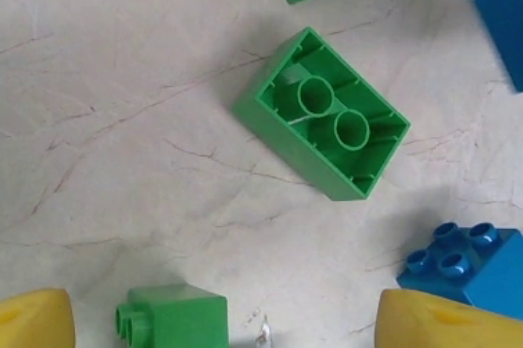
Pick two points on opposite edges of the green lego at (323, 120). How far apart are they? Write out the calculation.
Physical span ≈ 3.6 cm
Endpoints: (287, 161), (362, 79)
Span in the image = √((362 - 287)² + (161 - 79)²) = 111 px
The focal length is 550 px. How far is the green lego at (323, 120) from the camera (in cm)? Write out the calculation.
Depth = focal length × physical span / span in the image = 550 × 3.6 / 111 = 17.8 cm
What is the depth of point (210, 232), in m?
0.17
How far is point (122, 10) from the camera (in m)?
0.17
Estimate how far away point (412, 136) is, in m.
0.21
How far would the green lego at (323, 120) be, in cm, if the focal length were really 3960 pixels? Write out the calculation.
Depth = focal length × physical span / span in the image = 3960 × 3.6 / 111 = 128.4 cm
